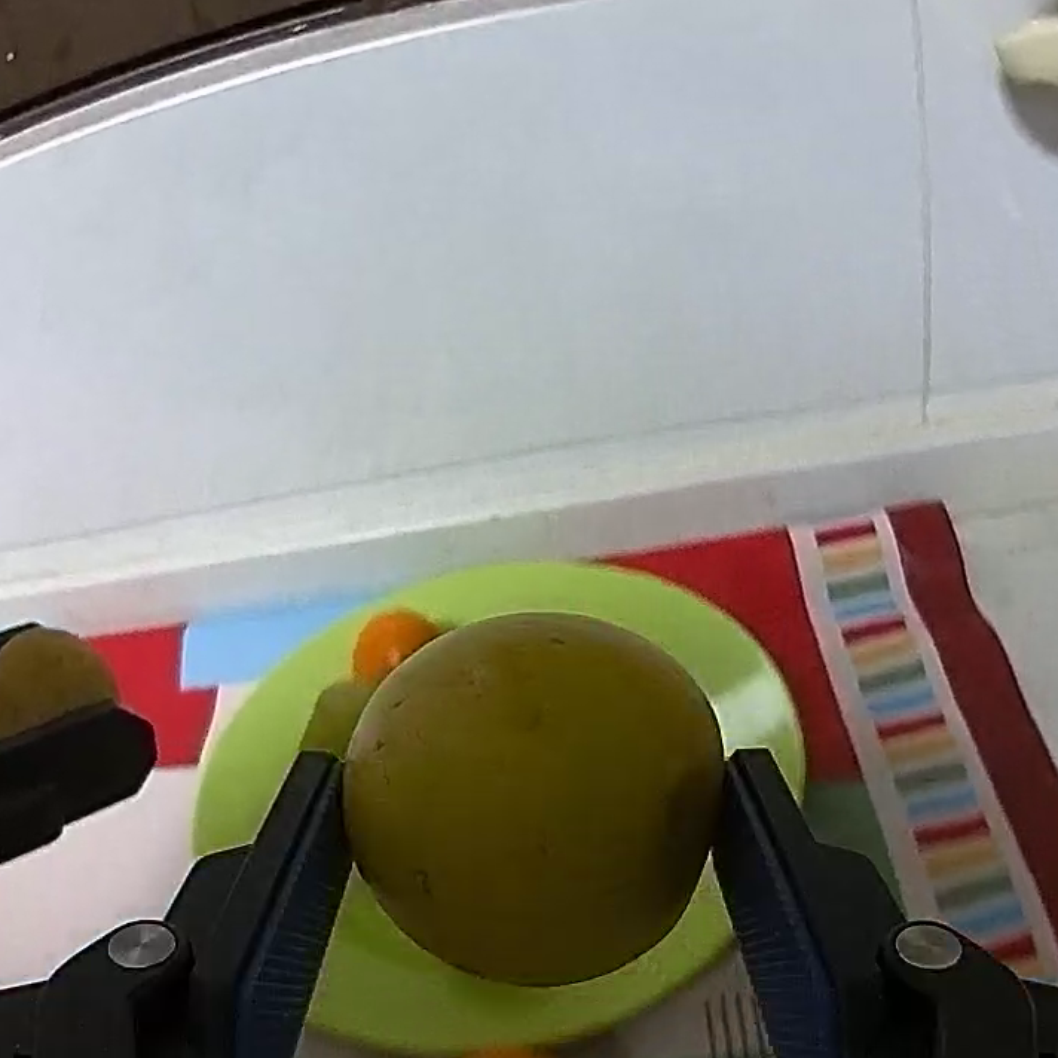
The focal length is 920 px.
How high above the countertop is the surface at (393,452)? 73 mm
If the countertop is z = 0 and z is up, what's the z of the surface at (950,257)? 125 mm
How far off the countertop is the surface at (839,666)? 0 mm
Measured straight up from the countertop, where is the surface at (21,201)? 226 mm
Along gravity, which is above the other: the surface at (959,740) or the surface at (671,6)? The surface at (671,6)
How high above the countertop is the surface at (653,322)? 113 mm
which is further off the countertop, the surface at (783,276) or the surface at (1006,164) The surface at (1006,164)
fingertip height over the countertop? 162 mm
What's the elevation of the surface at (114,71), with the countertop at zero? 265 mm
